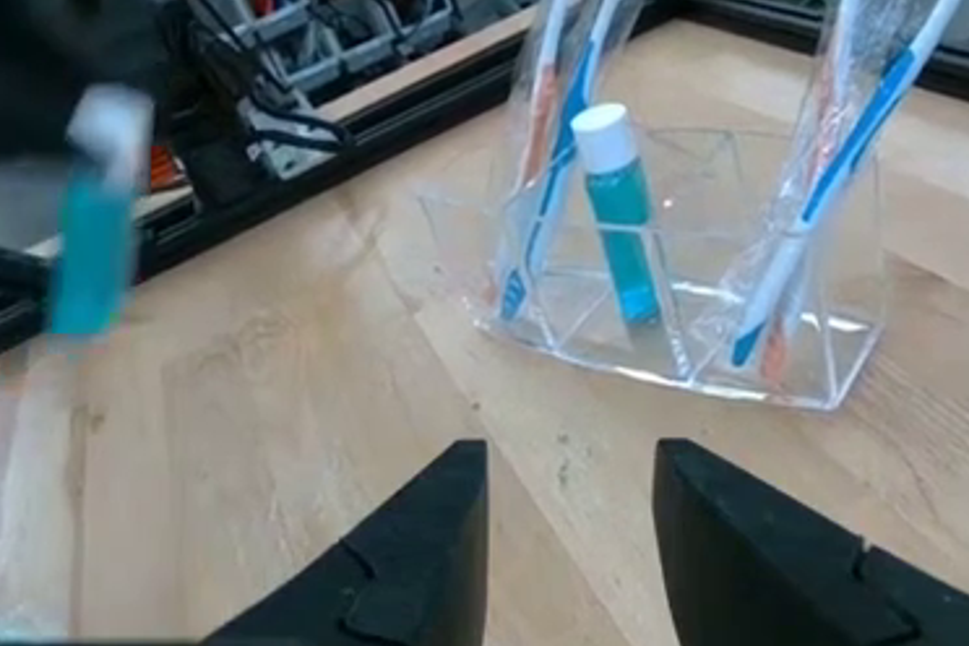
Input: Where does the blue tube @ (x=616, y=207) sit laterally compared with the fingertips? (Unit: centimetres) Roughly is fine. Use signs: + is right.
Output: 4
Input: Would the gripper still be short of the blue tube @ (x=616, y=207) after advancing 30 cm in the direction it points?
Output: No.
